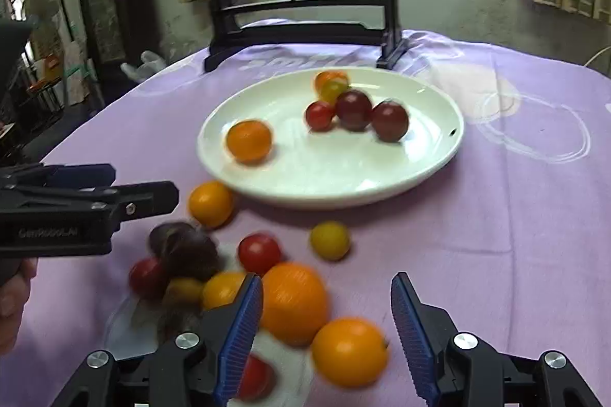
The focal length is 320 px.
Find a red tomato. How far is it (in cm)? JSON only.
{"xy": [259, 250], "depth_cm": 19.6}
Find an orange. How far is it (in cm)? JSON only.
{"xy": [296, 299], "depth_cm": 15.4}
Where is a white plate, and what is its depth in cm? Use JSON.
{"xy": [336, 169], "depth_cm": 27.6}
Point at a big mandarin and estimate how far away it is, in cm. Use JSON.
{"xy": [247, 138], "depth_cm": 26.9}
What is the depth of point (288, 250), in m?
0.224
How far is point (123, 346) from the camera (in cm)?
16.9
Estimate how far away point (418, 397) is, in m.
0.140
